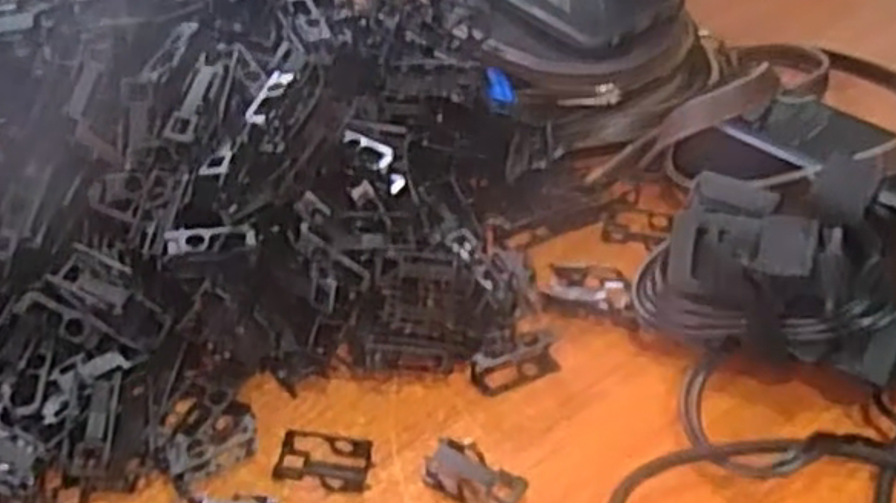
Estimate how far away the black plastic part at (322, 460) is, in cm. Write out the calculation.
Endpoints: (278, 453), (371, 469)
Actual size ≈ 3.9 cm
Size in pixels = √((371 − 278)² + (469 − 453)²) = 94 px
Focal length ≈ 980 px
Depth = focal length × actual size / size in pixels = 980 × 3.9 / 94 = 40.7 cm
